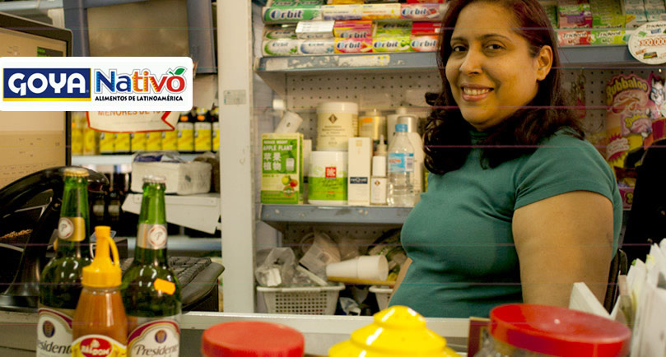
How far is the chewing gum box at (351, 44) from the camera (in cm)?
173.1
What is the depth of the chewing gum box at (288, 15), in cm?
181.2
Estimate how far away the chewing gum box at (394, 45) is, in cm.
172.7
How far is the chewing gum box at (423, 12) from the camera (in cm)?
174.1
